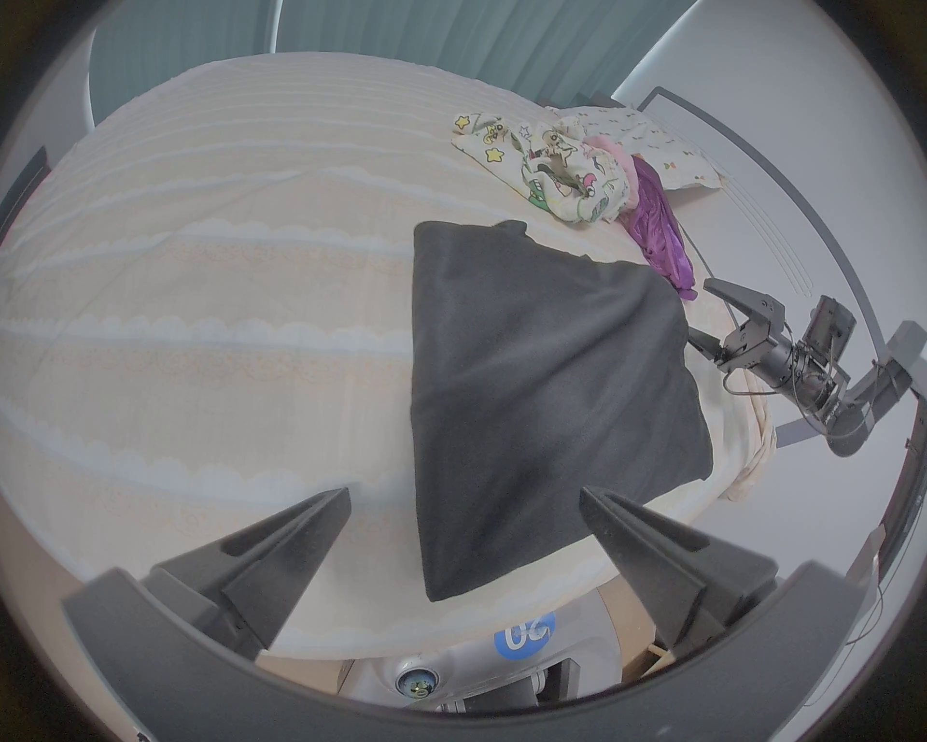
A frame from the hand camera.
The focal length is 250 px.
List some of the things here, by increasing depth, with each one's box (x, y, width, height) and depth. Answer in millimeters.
black folded cloth: [411, 221, 302, 380], 133 mm
white cartoon print cloth: [453, 113, 177, 110], 253 mm
purple cloth: [622, 157, 75, 143], 333 mm

